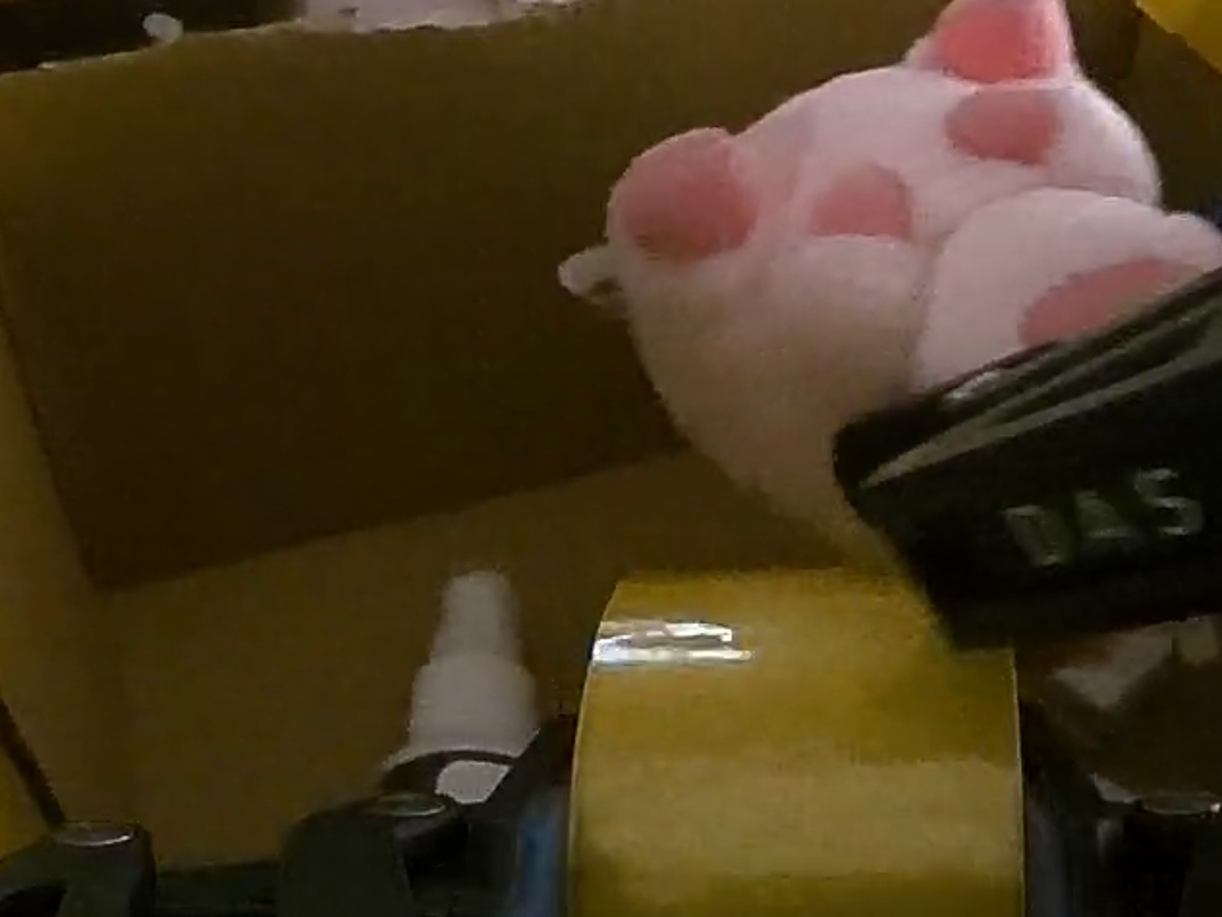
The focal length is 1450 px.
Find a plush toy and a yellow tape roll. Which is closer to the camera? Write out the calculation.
Plush toy: pixel (946, 215), depth ≈ 19.3 cm
Yellow tape roll: pixel (796, 850), depth ≈ 11.5 cm
Depths: 11.5 < 19.3
Answer: yellow tape roll
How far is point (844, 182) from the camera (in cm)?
19.8
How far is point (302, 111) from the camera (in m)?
0.224
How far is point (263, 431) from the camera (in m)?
0.260
